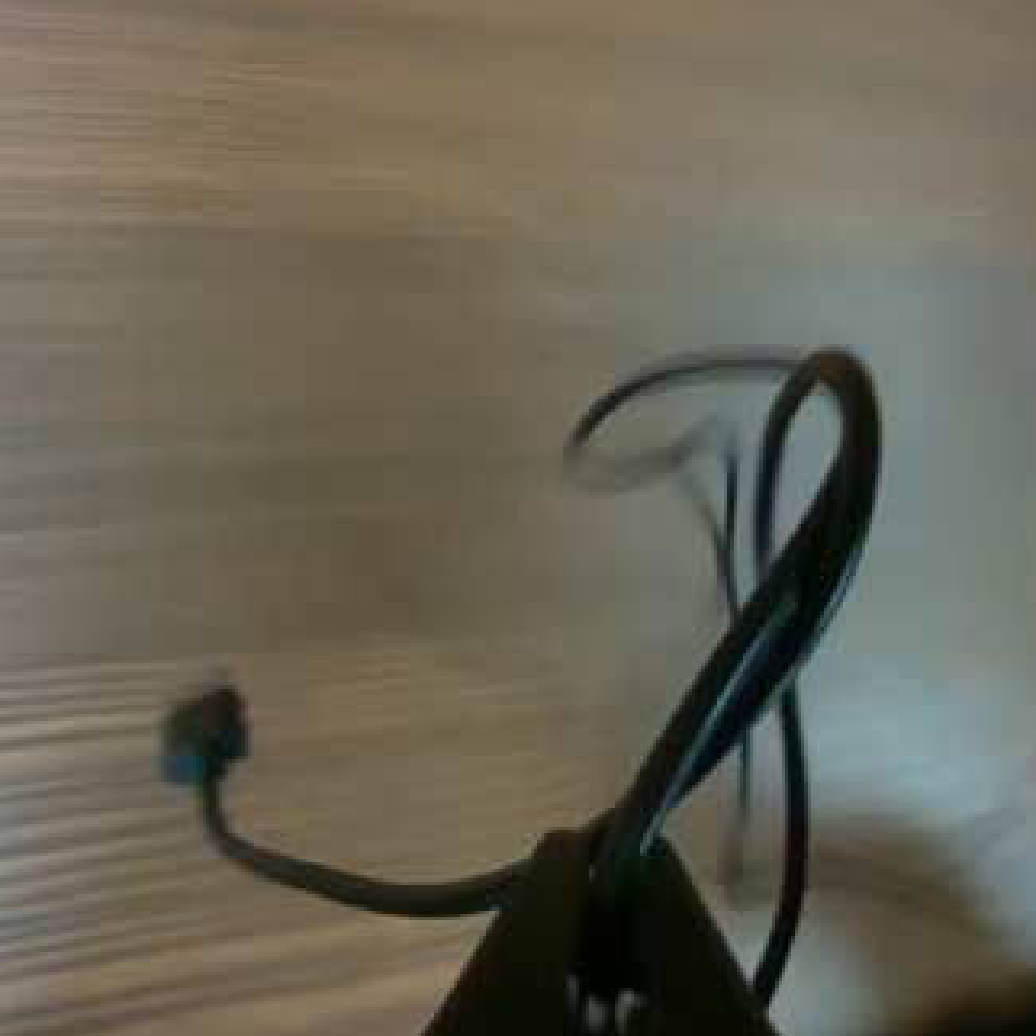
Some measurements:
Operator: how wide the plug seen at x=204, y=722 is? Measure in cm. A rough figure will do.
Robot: That'd be about 2 cm.
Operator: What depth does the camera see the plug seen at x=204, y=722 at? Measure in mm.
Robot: 306 mm or so.
